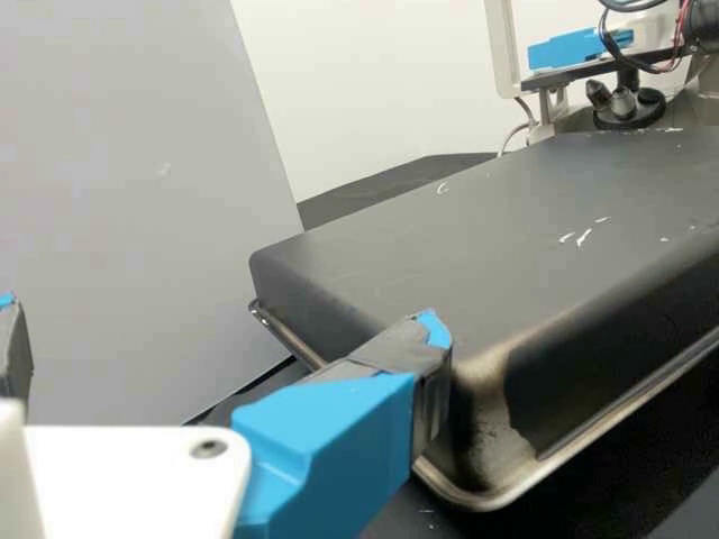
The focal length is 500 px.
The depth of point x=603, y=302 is 20.4 cm.
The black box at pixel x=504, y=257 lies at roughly 26.6 cm from the camera.
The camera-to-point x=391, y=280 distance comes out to 28.0 cm.
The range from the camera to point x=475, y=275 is 25.5 cm.
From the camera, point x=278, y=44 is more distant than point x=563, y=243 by 127.6 cm.
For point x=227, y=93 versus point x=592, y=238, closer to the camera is point x=592, y=238.
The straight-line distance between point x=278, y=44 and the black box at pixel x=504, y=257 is 148.2 cm.
